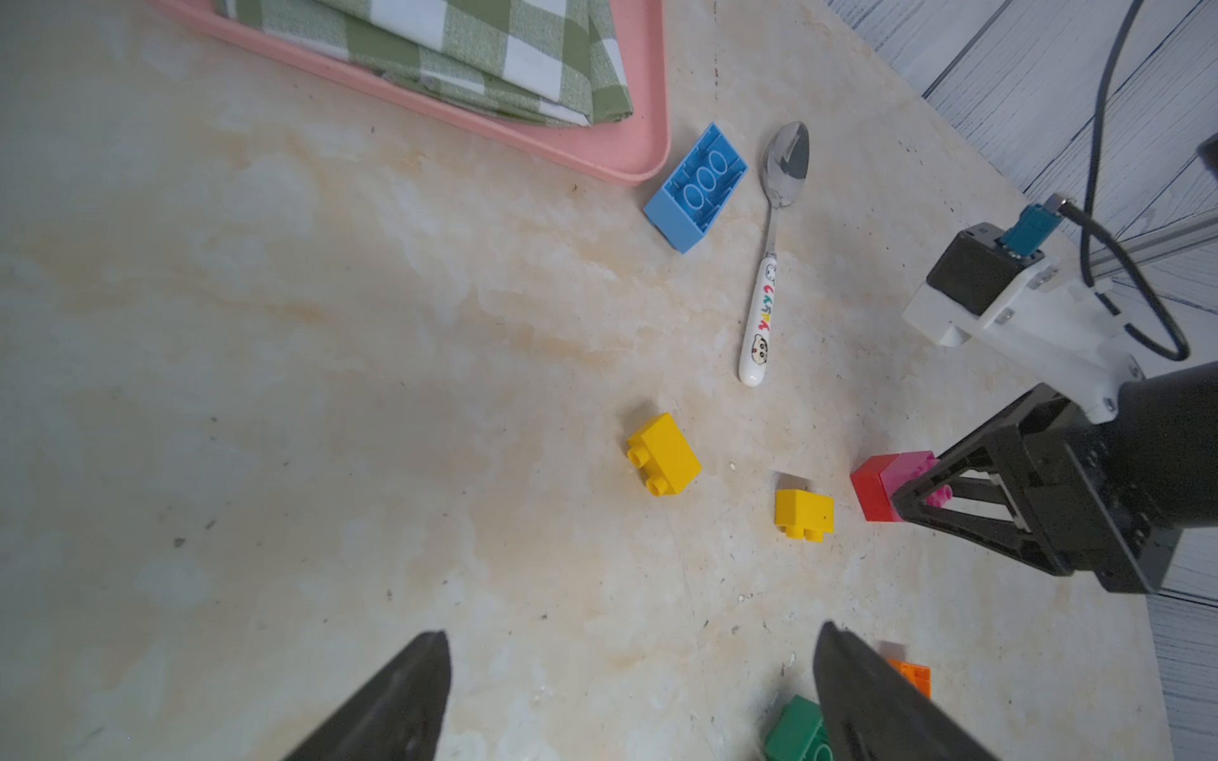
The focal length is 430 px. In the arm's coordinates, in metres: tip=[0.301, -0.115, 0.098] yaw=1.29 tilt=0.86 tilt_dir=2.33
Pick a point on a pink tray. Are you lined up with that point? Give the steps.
Pink tray: pixel (619, 151)
Where the gripper would land if lowered vertically: (511, 588)
Offset right in the picture ≈ 0.043 m
Offset up in the picture ≈ 0.205 m
Picture right, in the arm's axes = (cos(yaw), sin(yaw)) = (cos(1.29), sin(1.29)) = (0.277, 0.961)
Picture up, in the arm's axes = (-sin(yaw), cos(yaw)) = (-0.961, 0.277)
Move = offset right * picture right + offset up * picture up = 0.043 * (0.277, 0.961) + 0.205 * (-0.961, 0.277) = (-0.185, 0.098) m
New position = tip + move = (0.301, -0.115) + (-0.185, 0.098) = (0.116, -0.017) m
Length of the move = sqrt((-0.185)^2 + 0.098^2) = 0.209 m
Lined up (within 0.02 m)? 0.209 >= 0.02, so no
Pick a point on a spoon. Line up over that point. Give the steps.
Spoon: pixel (784, 170)
Where the gripper would land if lowered vertically: (511, 588)
Offset right in the picture ≈ 0.161 m
Offset up in the picture ≈ 0.235 m
Picture right, in the arm's axes = (cos(yaw), sin(yaw)) = (cos(1.29), sin(1.29)) = (0.277, 0.961)
Picture up, in the arm's axes = (-sin(yaw), cos(yaw)) = (-0.961, 0.277)
Move = offset right * picture right + offset up * picture up = 0.161 * (0.277, 0.961) + 0.235 * (-0.961, 0.277) = (-0.181, 0.220) m
New position = tip + move = (0.301, -0.115) + (-0.181, 0.220) = (0.120, 0.105) m
Length of the move = sqrt((-0.181)^2 + 0.220^2) = 0.285 m
Lined up before the move (within 0.02 m)? 0.285 >= 0.02, so no
